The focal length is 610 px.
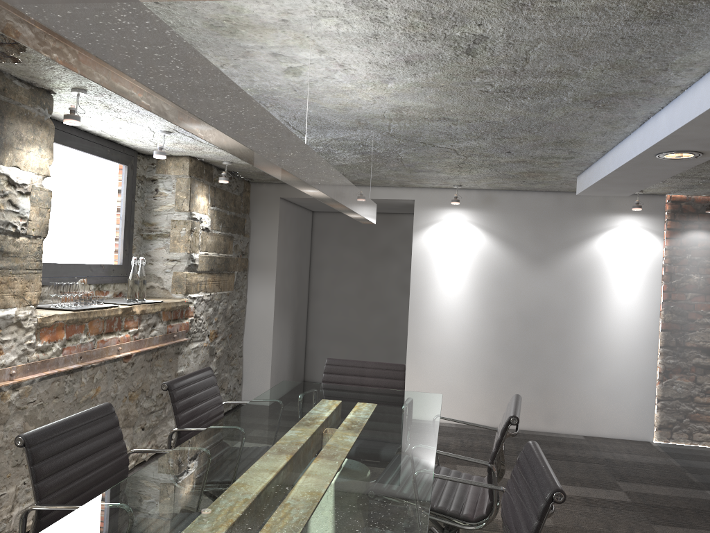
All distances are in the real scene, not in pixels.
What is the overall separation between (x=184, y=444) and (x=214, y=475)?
348 millimetres

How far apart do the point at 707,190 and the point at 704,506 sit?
7.12ft

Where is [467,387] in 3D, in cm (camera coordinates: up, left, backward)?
(-110, -103, -561)

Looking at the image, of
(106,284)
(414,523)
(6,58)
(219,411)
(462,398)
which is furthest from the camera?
(462,398)

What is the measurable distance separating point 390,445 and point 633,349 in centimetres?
381

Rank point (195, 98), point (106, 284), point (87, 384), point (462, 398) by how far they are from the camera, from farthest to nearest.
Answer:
1. point (462, 398)
2. point (106, 284)
3. point (87, 384)
4. point (195, 98)

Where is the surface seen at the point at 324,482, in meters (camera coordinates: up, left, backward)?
(-0.67, 0.09, -1.90)

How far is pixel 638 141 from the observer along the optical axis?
121 inches

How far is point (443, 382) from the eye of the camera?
5640mm

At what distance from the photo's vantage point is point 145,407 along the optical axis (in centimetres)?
406

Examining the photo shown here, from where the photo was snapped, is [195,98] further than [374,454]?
No

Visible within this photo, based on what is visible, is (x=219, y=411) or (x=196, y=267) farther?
(x=196, y=267)

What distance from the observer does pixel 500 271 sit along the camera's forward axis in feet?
18.3

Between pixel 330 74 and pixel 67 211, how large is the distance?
2.17 m

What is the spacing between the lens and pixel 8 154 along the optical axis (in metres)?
2.73

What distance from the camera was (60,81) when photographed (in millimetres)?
2788

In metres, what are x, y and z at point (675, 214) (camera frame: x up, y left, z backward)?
(0.43, -2.65, -5.08)

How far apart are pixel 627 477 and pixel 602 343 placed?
4.52 feet

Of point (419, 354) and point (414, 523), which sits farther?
point (419, 354)

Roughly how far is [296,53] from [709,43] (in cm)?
138

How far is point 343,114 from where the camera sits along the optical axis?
10.2 ft

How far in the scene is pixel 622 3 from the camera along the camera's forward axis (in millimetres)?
1711

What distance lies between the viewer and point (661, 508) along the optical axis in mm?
3777
